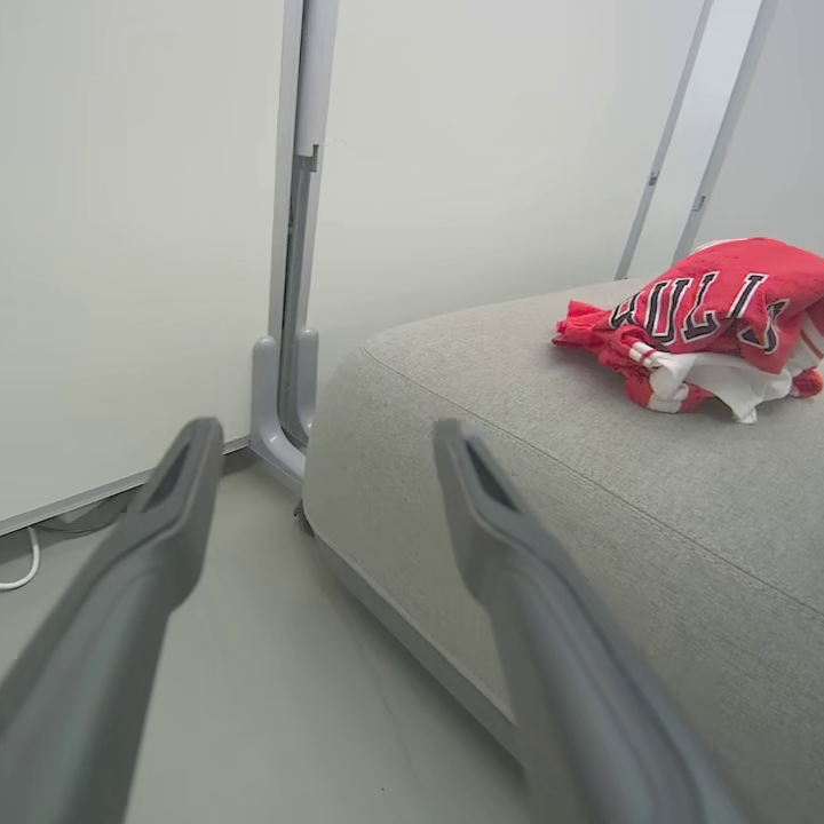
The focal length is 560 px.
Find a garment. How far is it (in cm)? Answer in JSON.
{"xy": [726, 330], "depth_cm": 39.5}
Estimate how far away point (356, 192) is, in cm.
82.6
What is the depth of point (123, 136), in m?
0.579
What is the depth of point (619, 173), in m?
1.316
